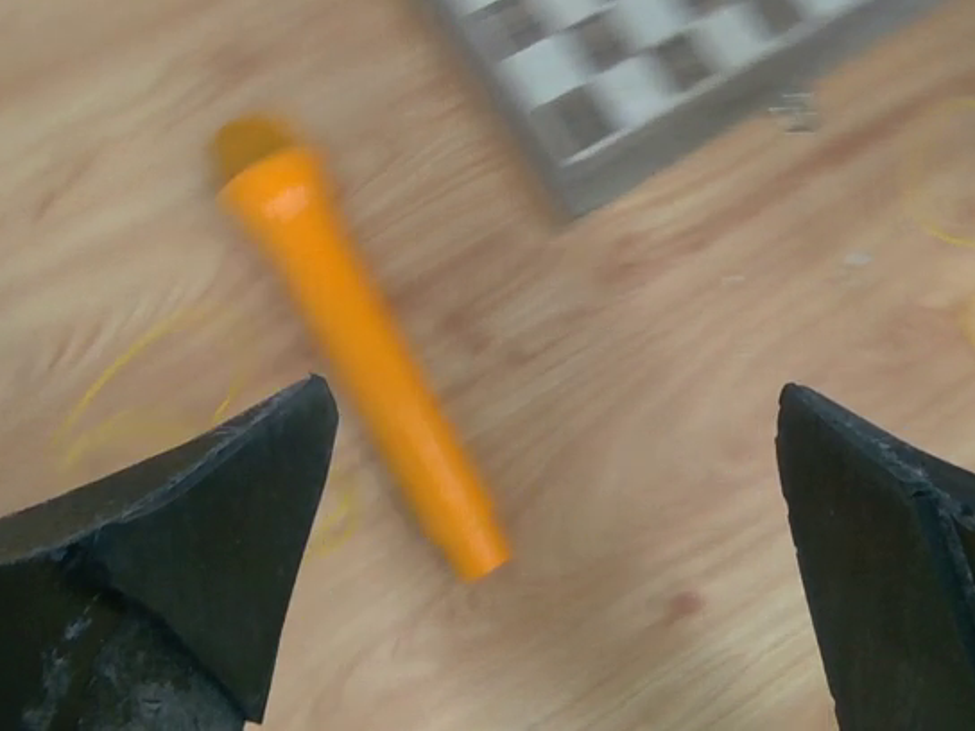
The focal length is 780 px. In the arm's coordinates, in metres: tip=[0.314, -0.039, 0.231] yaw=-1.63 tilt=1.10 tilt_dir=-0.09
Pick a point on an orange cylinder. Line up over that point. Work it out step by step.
Orange cylinder: at (278, 194)
Spot straight below the gripper: (520, 440)
Gap right in the image: about -0.110 m
Gap up in the image: about 0.106 m
Image right, in the arm's axes = (cos(yaw), sin(yaw)) = (cos(-1.63), sin(-1.63)) = (-0.059, -0.998)
Image up, in the arm's axes = (-sin(yaw), cos(yaw)) = (0.998, -0.059)
Move = gap right * image right + gap up * image up = -0.110 * (-0.059, -0.998) + 0.106 * (0.998, -0.059) = (0.112, 0.104) m
Target = tip + move = (0.314, -0.039) + (0.112, 0.104) = (0.426, 0.065) m
Distance to move = sqrt(0.112^2 + 0.104^2) = 0.153 m
Lined up already (within 0.02 m)? 0.153 >= 0.02, so no
